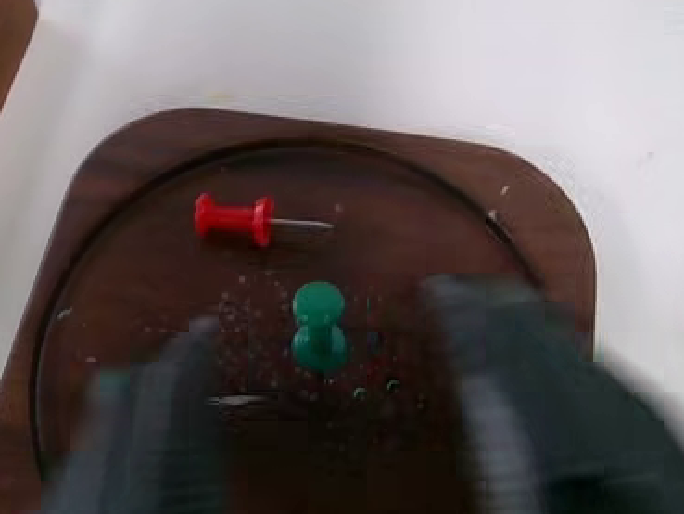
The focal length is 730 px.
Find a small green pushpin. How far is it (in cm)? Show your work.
Pixel: (319, 344)
Endpoints: (319, 282), (319, 372)
Span in pixels = 372 − 282 = 90 px
Actual span ≈ 1.6 cm
Depth = focal length × actual span ÷ span in pixels = 730 × 1.6 ÷ 90 = 13.0 cm
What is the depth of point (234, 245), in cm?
14.1
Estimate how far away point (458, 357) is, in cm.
10.0
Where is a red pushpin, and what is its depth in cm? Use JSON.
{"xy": [254, 219], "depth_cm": 13.8}
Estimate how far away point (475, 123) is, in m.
0.161
